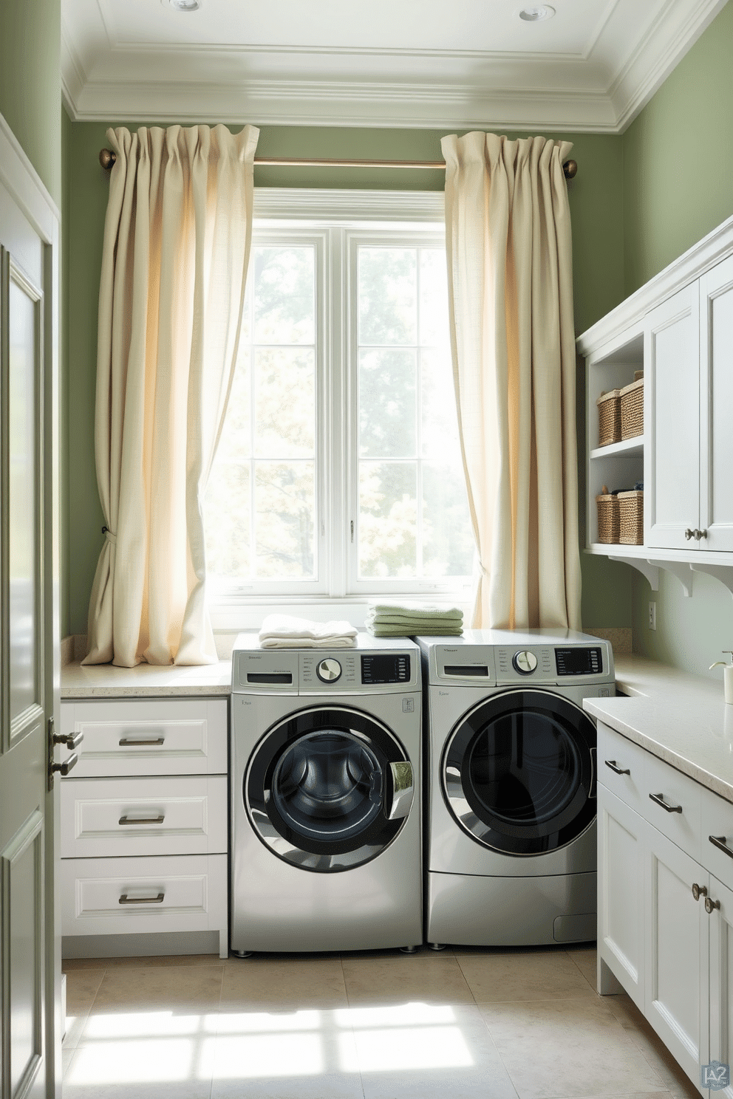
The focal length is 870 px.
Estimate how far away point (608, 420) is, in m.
2.955
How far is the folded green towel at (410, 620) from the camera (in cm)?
290.6
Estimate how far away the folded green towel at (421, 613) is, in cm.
290.4
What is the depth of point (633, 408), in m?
2.740
